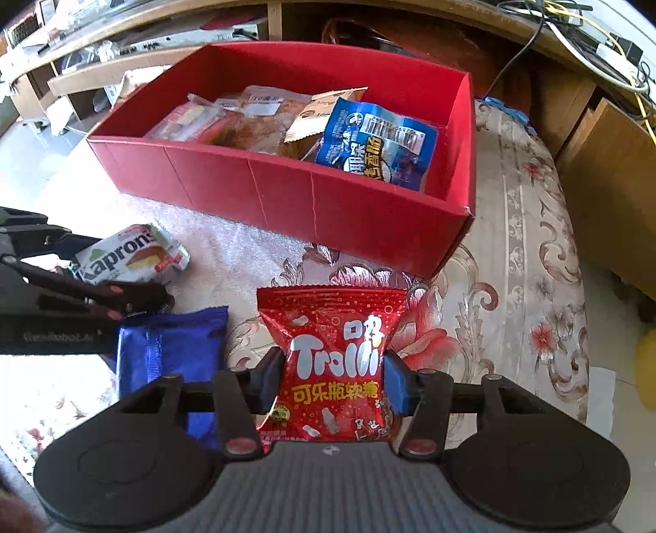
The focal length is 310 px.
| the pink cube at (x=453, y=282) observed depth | Not visible |
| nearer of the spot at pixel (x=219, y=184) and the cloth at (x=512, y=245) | The spot at pixel (x=219, y=184) |
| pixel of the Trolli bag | (x=332, y=361) |
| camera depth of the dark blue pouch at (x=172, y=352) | 6.0 inches |
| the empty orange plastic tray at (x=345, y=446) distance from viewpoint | Not in frame |
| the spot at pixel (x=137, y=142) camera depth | 6.1 inches |
